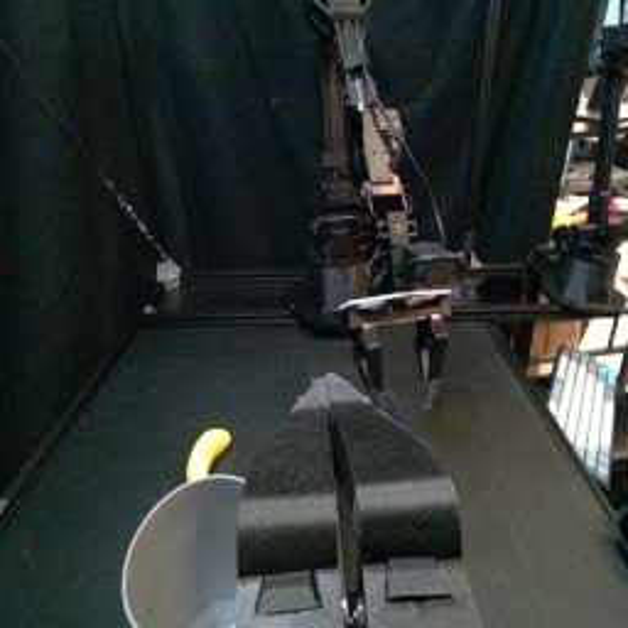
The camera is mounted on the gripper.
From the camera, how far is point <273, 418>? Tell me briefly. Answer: Looking through the camera, point <273, 418> is about 0.642 meters away.
